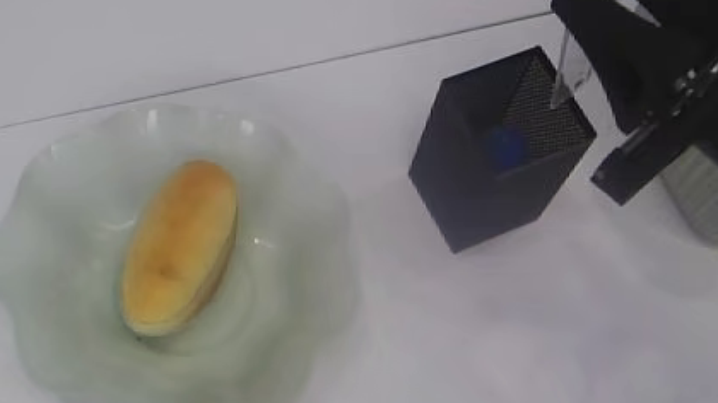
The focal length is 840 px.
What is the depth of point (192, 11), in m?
0.638
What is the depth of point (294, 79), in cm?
62.5
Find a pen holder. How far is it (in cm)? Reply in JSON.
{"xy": [474, 151], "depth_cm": 49.3}
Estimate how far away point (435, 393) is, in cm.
54.5
